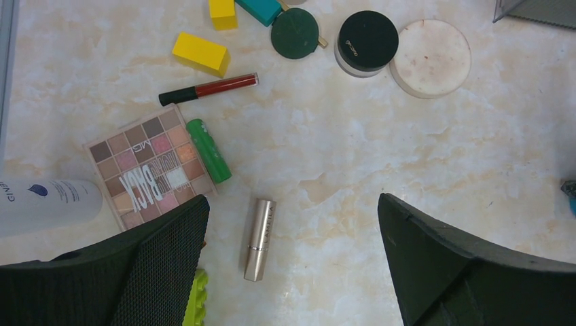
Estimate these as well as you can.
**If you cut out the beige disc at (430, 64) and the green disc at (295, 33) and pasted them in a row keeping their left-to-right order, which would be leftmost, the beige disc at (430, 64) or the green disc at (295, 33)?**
The green disc

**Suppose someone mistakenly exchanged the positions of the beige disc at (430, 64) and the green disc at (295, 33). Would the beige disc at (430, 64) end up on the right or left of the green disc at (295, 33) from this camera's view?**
Left

